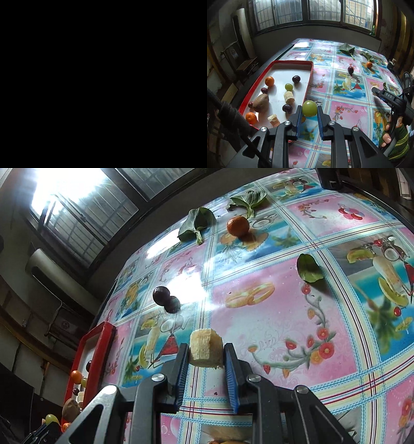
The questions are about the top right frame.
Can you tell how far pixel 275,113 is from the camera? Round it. Approximately 20 cm
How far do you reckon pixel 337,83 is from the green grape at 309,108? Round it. Approximately 19 cm
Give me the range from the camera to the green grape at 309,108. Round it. Approximately 11 cm
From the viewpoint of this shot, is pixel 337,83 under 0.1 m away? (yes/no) No
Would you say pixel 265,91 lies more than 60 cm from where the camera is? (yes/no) No
